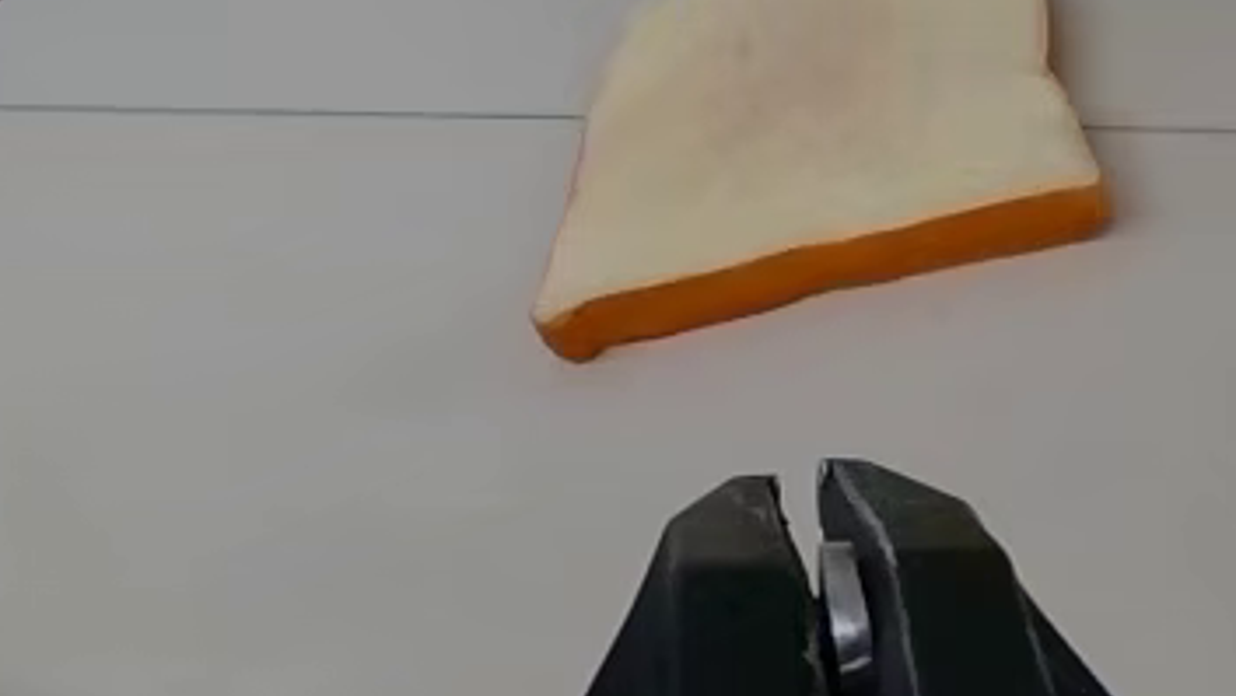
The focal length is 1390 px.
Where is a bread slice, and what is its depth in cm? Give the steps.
Pixel: (835, 113)
Endpoints: (575, 171), (1044, 57)
Apparent size = sqrt((1044 - 575)**2 + (171 - 57)**2) = 483 px
True size ~ 9.9 cm
Depth = focal length * true size / apparent size = 1390 * 9.9 / 483 = 28.5 cm
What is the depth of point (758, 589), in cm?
7.7
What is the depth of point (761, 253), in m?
0.257
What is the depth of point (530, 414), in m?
0.269
